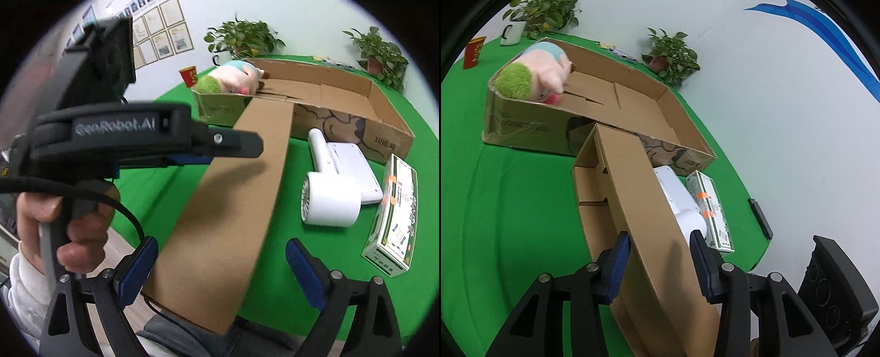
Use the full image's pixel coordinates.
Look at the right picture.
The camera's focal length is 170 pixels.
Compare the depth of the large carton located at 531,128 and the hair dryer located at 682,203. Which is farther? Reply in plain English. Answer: It's the hair dryer.
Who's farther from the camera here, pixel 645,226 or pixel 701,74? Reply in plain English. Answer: I think pixel 701,74.
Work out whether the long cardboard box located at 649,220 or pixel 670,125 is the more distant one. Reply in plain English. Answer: The more distant is pixel 670,125.
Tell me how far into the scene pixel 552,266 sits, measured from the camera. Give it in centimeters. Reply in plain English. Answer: Close to 12.9 centimeters.
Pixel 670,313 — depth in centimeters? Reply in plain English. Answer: Around 8.6 centimeters.
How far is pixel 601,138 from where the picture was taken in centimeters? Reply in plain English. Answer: 15.5 centimeters.
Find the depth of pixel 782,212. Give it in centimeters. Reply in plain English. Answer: 55.8 centimeters or so.
